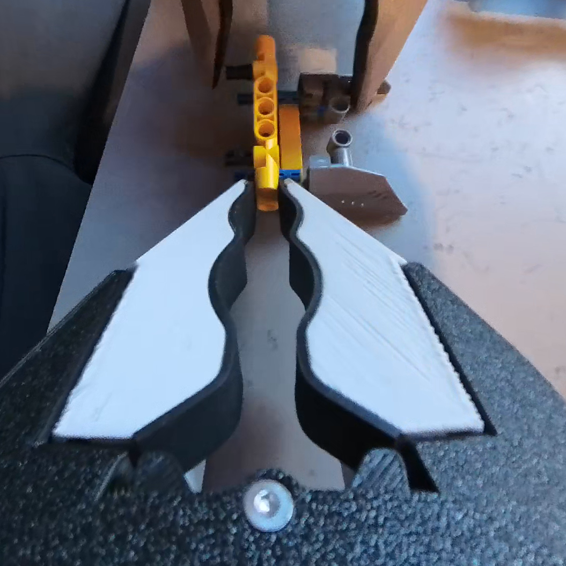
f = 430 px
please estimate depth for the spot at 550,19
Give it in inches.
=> 7.3
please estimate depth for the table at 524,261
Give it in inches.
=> 6.5
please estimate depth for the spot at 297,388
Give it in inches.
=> 3.3
